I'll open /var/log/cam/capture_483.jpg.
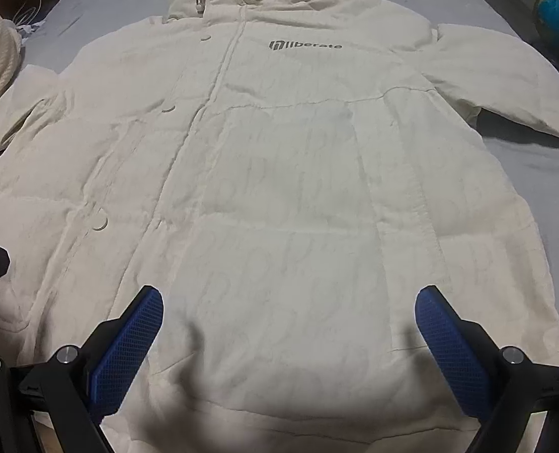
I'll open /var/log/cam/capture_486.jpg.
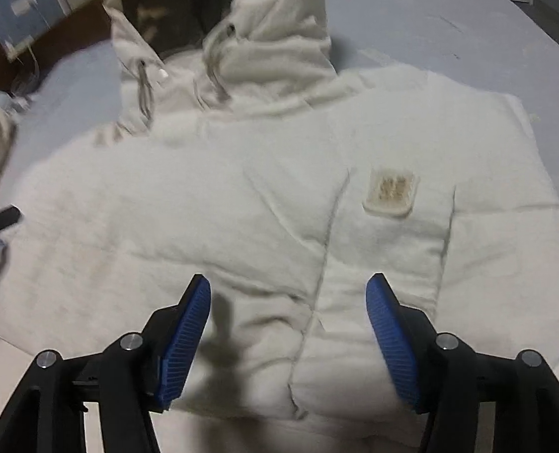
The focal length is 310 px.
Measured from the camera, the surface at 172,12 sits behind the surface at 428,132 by 5.7 inches.
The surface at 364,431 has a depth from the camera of 4.1 inches.
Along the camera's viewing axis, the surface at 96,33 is 34.2 inches out.
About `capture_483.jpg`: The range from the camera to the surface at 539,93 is 8.9 inches.
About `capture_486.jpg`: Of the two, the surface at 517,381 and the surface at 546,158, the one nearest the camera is the surface at 517,381.
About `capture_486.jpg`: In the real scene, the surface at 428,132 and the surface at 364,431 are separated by 6.3 inches, point to point.
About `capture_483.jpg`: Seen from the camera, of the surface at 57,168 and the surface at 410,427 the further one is the surface at 57,168.
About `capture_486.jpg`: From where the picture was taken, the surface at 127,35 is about 11.2 inches away.
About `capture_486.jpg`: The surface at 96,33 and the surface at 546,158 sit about 52.9 inches from each other.
